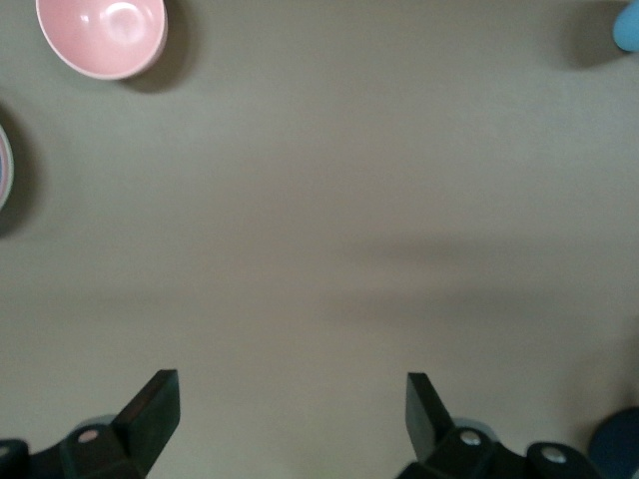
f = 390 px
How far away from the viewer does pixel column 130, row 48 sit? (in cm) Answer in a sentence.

Pixel column 130, row 48 is at a depth of 46.0 centimetres.

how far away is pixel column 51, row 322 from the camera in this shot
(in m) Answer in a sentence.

The distance from the camera to pixel column 51, row 322 is 0.543 metres.

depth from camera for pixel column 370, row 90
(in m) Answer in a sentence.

The distance between the lens and pixel column 370, row 90 is 0.484 metres.

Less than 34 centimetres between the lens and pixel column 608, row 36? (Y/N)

N.

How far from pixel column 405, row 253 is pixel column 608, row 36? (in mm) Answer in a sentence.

The straight-line distance between pixel column 608, row 36 and pixel column 405, row 253 is 366 millimetres.

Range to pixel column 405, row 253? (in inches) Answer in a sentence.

Measured from the camera, pixel column 405, row 253 is 20.7 inches away.

